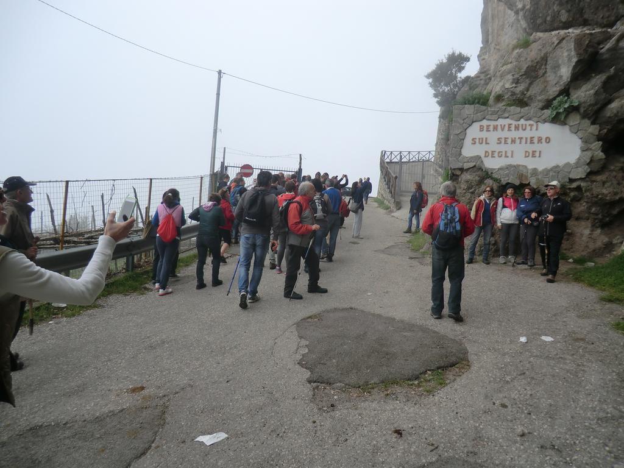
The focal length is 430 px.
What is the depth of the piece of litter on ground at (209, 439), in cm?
320.7
